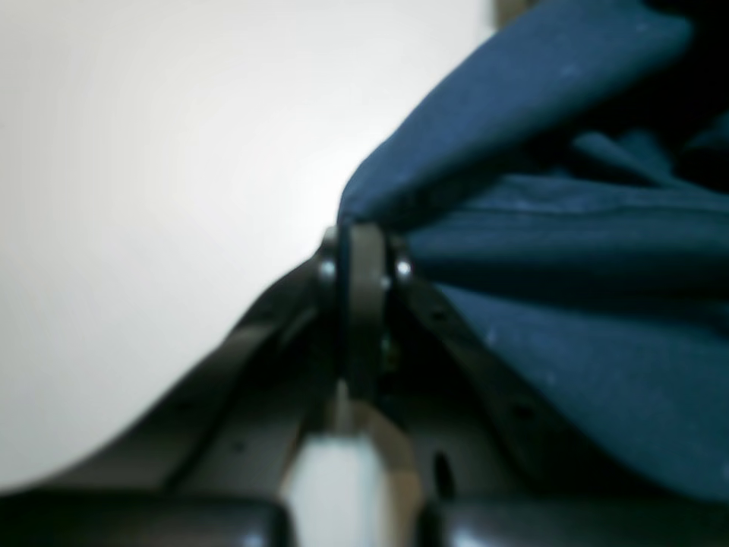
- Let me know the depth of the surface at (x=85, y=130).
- 156 mm
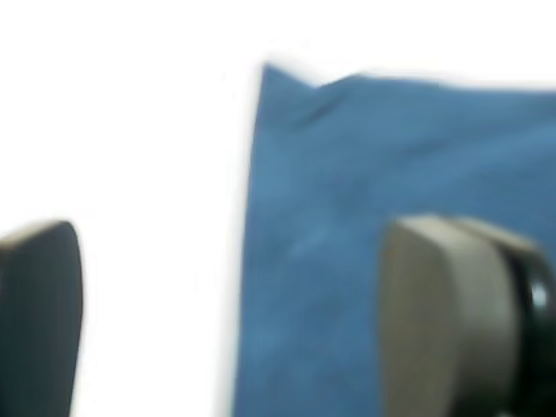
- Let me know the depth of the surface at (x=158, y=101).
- 306 mm
